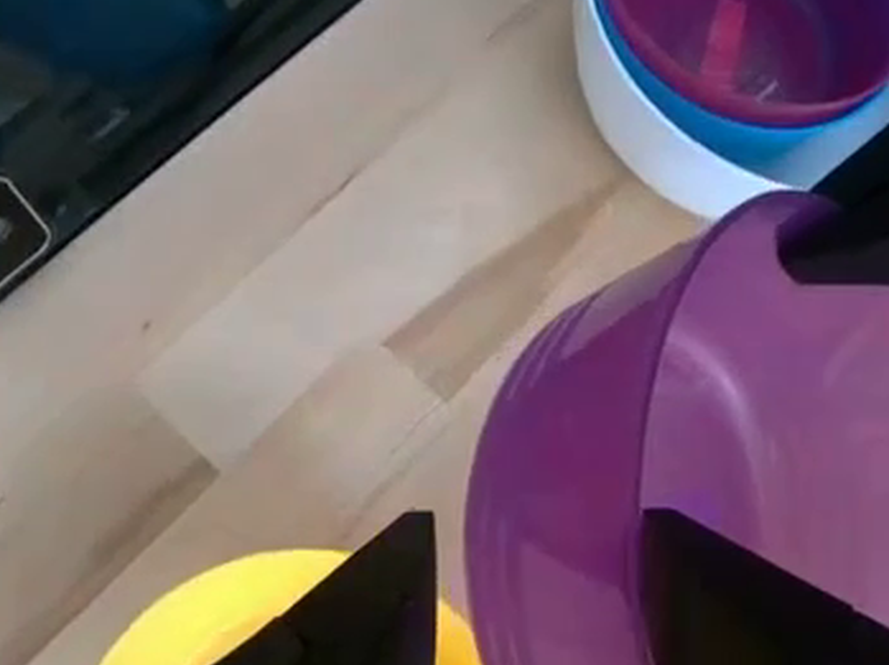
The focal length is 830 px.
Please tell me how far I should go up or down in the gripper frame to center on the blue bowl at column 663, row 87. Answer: 57 millimetres up.
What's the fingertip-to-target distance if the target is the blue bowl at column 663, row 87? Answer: 223 millimetres.
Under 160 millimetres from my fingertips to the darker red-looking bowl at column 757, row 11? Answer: Nope.
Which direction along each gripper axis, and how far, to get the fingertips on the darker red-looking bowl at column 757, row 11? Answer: 106 millimetres to the right, 87 millimetres up, 276 millimetres forward.
